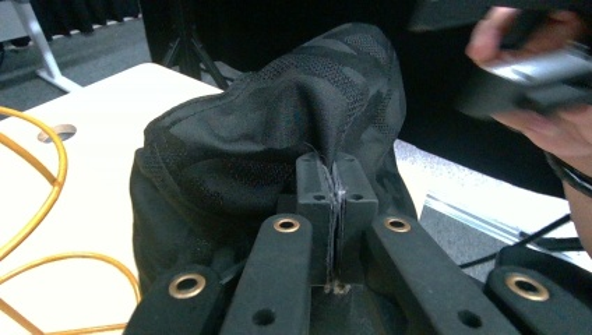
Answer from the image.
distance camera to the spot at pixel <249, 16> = 1325 millimeters
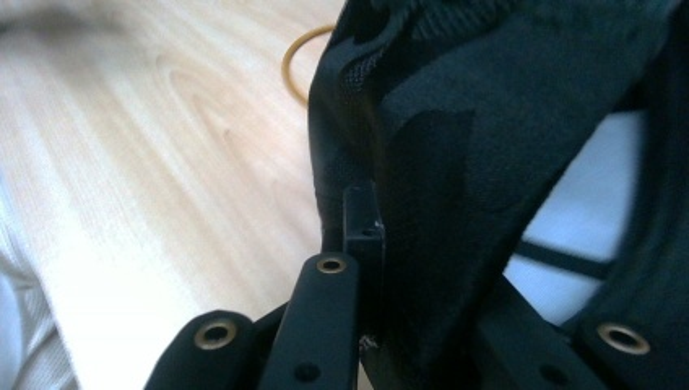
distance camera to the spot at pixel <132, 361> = 154 millimeters
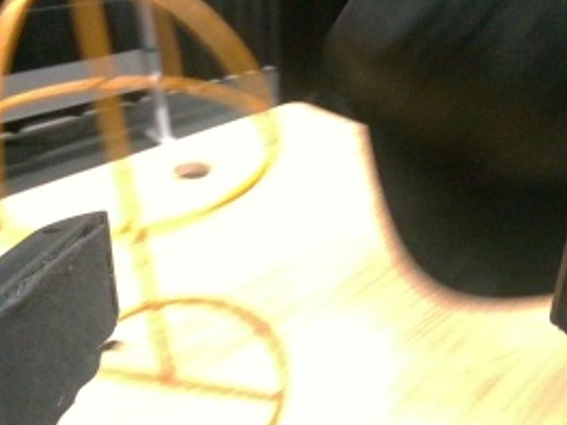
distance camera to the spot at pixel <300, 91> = 1742 millimeters
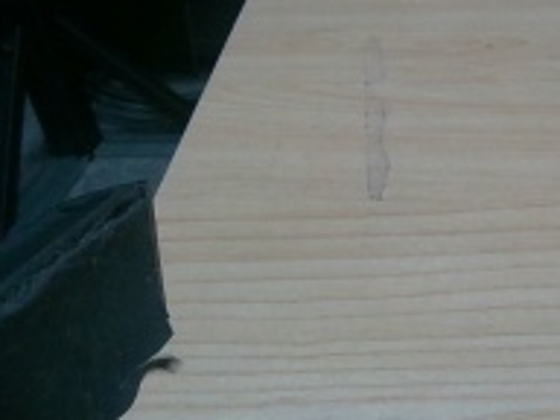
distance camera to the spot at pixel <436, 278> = 196 millimeters
